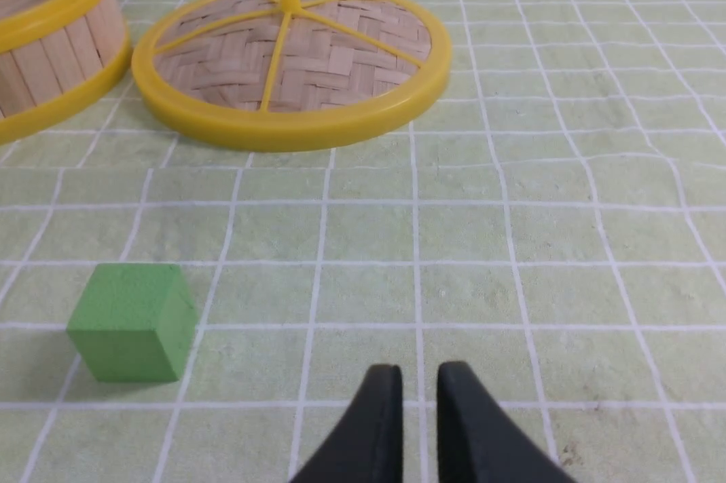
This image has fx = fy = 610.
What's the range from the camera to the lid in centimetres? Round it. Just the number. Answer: 39
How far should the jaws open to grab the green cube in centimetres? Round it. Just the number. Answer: 5
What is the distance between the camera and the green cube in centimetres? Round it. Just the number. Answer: 23
